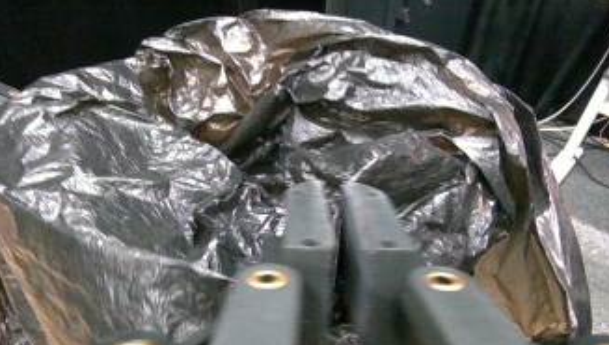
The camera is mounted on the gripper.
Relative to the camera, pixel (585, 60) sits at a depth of five feet.
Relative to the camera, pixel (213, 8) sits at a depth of five feet.
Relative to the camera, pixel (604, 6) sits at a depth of five feet.
